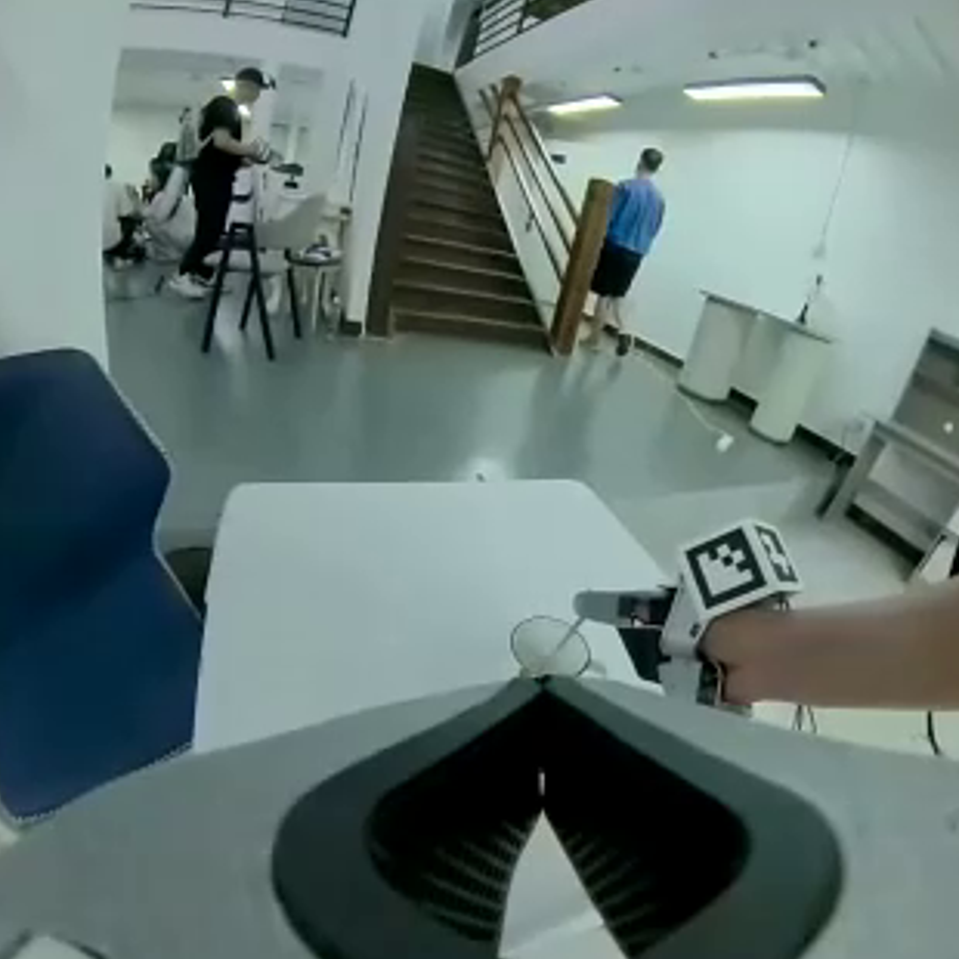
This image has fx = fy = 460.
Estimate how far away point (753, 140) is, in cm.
326.5
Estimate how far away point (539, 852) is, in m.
0.33
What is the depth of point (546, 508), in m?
0.81
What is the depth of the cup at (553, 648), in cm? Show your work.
Physical span ≈ 7.5 cm
Opposite edges: (511, 648), (589, 648)
Apparent span = 589 − 511 = 78 px
Depth = focal length × physical span / apparent span = 460 × 7.5 / 78 = 44.2 cm
